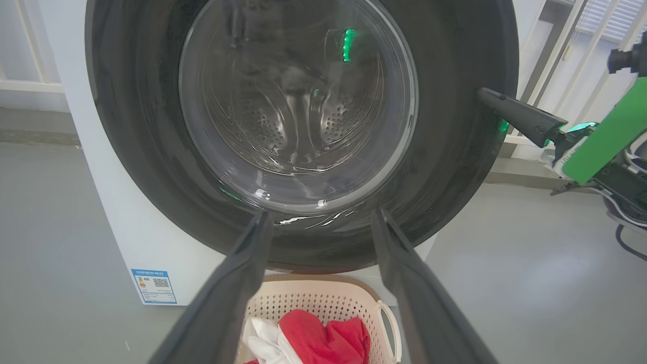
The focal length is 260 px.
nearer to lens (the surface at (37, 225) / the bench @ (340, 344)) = Can't see any bench.
closest between the surface at (141, 231) and the surface at (386, 237) = The surface at (386, 237).
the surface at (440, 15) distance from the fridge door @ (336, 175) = Not in view.
the surface at (202, 73) depth from viewpoint = 32.8 centimeters.
